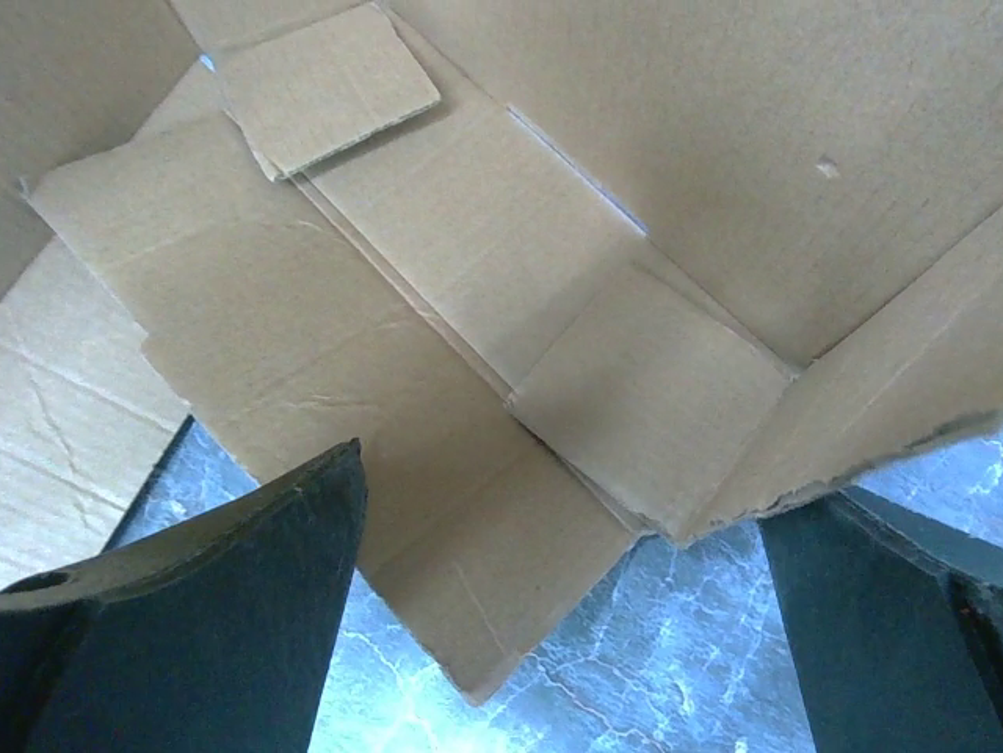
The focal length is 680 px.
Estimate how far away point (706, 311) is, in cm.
18.1
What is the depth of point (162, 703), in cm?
7.4
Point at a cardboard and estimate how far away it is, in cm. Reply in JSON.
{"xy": [331, 82], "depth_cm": 18.7}
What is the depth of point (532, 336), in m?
0.178
